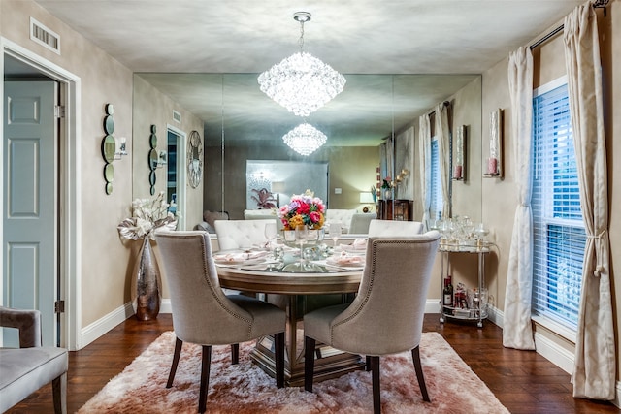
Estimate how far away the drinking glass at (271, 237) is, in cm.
301.8
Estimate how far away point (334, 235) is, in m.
3.014
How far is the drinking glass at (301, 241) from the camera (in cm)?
267.0
